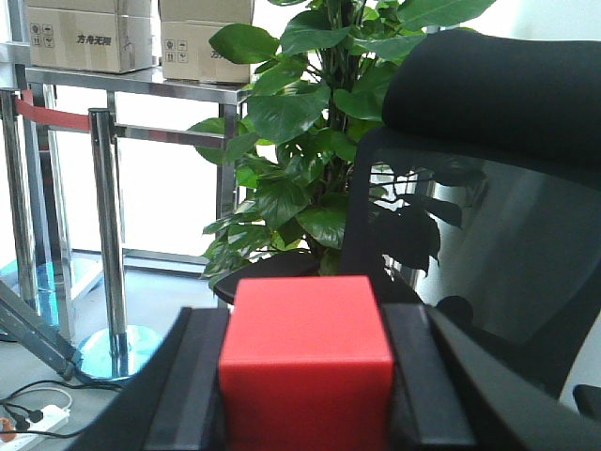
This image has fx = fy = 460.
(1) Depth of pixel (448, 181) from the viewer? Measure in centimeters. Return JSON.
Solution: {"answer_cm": 82.4}
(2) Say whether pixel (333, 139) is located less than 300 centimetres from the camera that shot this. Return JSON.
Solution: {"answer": true}
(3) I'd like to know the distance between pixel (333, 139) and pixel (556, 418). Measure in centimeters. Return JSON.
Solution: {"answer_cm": 105.1}
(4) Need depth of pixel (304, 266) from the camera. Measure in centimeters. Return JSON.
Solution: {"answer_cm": 87.6}
